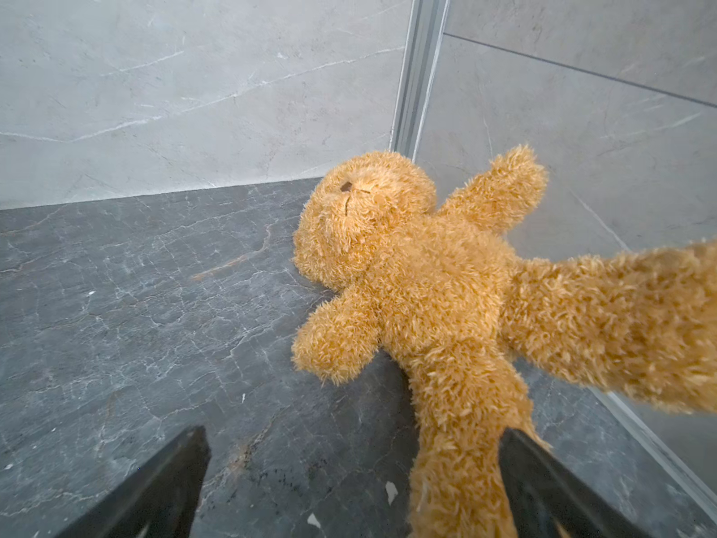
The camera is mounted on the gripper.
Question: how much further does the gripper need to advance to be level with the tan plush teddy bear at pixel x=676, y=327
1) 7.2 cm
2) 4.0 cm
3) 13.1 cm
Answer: 2

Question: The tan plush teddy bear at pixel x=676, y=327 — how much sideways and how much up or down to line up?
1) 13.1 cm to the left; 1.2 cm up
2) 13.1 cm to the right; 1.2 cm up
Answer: 2

